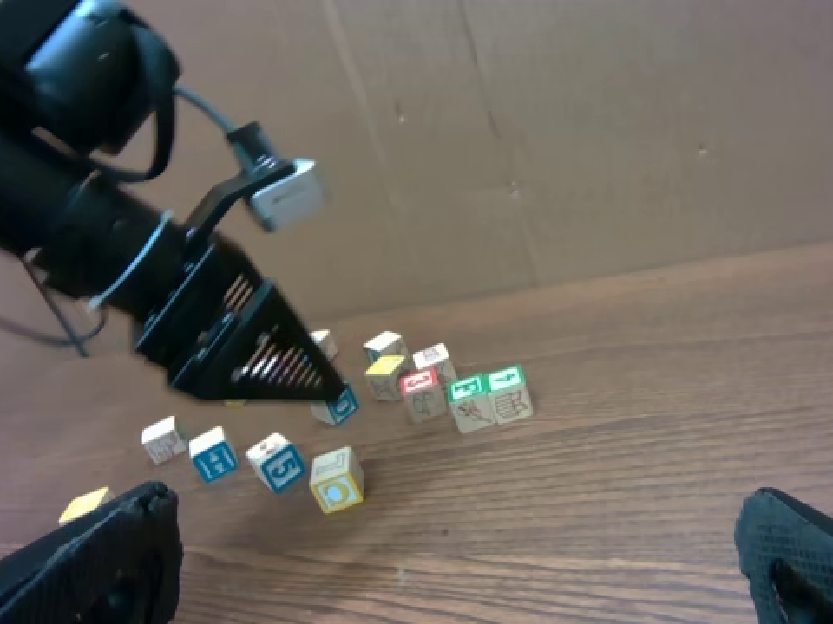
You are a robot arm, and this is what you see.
[request] what's the forward distance to the yellow cube at (335, 468) from the fingertips along the approach axis
[reply] 0.242 m
[request] Relative to the hand, does the yellow cube at (335, 468) fall on the left or right?
[reply] left
[request] What's the along-axis gap between the gripper tips and the pale cube at (426, 397)?
[reply] 0.320 m
[request] The gripper needs to line up with the pale cube at (426, 397); what side-to-side move does that take?
[reply] 0.040 m left
